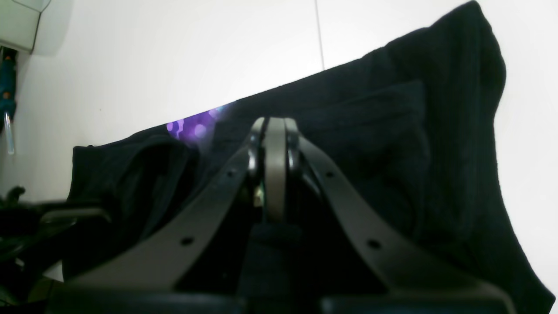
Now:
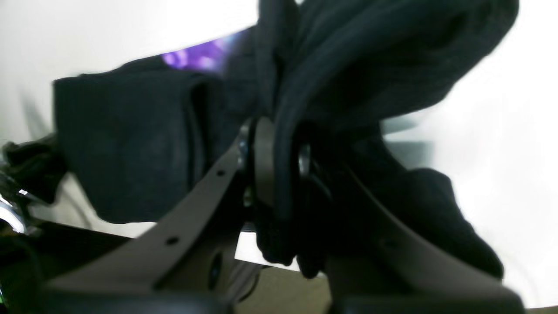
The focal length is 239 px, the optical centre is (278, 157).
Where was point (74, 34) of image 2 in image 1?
[126, 75]
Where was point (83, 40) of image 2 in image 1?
[131, 78]
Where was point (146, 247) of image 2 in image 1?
on the gripper
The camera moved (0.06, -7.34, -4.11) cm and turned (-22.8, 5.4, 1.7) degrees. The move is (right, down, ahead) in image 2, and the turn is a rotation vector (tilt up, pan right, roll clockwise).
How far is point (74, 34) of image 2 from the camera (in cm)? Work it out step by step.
In image 1: (126, 75)
Lens distortion: small
Corrected for the turn = (126, 75) rotated by (22.8, -5.4, -1.7) degrees = (38, -63)
Disparity in y = -63 - 34 = -97 px
Pixels from centre = -63 - 157 = -220 px
Depth = (focal length * move down - pixels from centre * move ahead) / disparity = (239 * (-7.34) - (-220) * (-4.11)) / (-97) = (-1754.26 - 904.2) / (-97) = -2658.46 / (-97) = 27.4 cm
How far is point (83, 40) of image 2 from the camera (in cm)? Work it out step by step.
In image 1: (131, 78)
Lens distortion: small
Corrected for the turn = (131, 78) rotated by (22.8, -5.4, -1.7) degrees = (47, -58)
Disparity in y = -58 - 40 = -98 px
Pixels from centre = -58 - 157 = -215 px
Depth = (focal length * move down - pixels from centre * move ahead) / disparity = (239 * (-7.34) - (-215) * (-4.11)) / (-98) = (-1754.26 - 883.65) / (-98) = -2637.91 / (-98) = 26.9 cm
